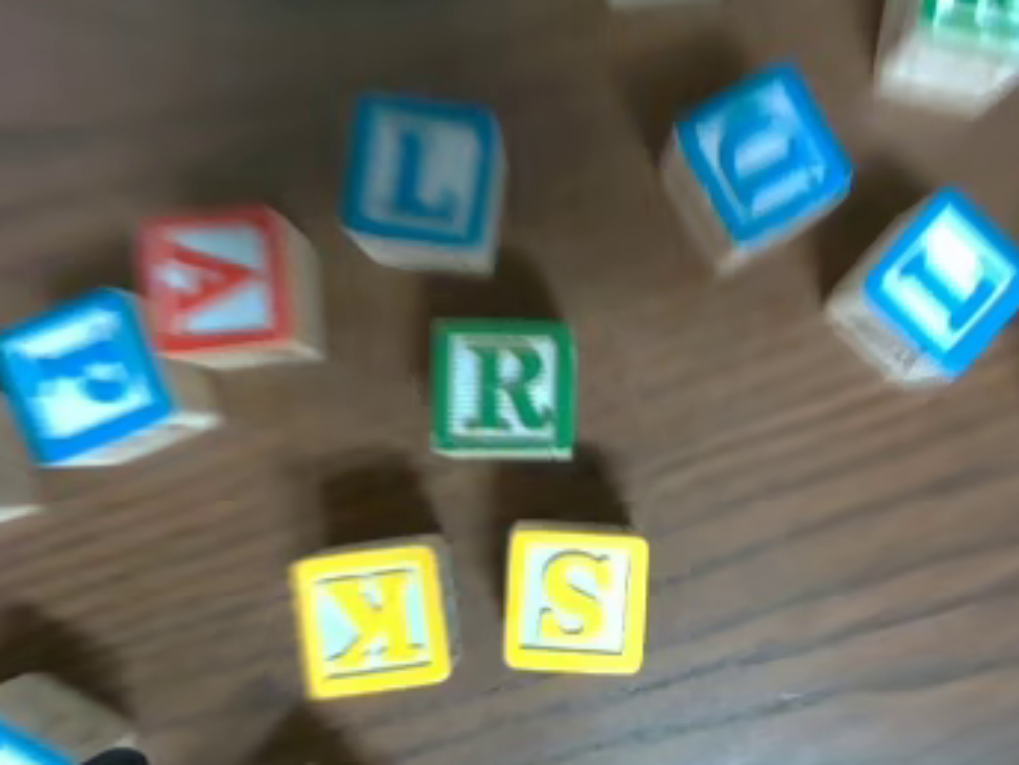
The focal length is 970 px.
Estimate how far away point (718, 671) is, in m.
0.24
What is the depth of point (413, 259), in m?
0.22
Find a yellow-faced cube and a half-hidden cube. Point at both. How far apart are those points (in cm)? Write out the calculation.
Yellow-faced cube: at (579, 564), depth ≈ 20.8 cm
Half-hidden cube: at (756, 170), depth ≈ 21.1 cm
Gap in the image plane ≈ 9.4 cm
Depth gap = 21.1 - 20.8 = 0.3 cm
Straight-line distance = √(gap in the image plane² + depth gap²) = √(9.4² + 0.3²) = 9.4 cm
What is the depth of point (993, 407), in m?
0.24
